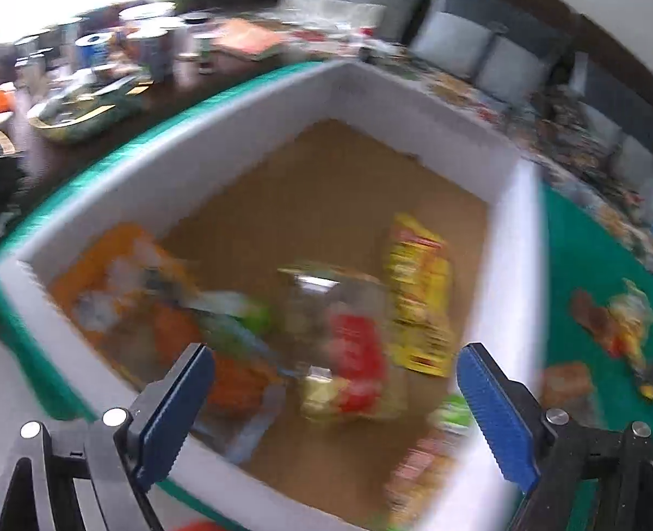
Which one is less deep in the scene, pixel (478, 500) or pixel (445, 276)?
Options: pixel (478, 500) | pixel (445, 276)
pixel (478, 500)
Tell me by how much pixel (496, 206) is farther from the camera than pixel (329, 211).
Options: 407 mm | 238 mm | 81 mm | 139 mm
81 mm
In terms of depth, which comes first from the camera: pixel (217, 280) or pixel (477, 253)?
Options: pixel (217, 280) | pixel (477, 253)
pixel (217, 280)
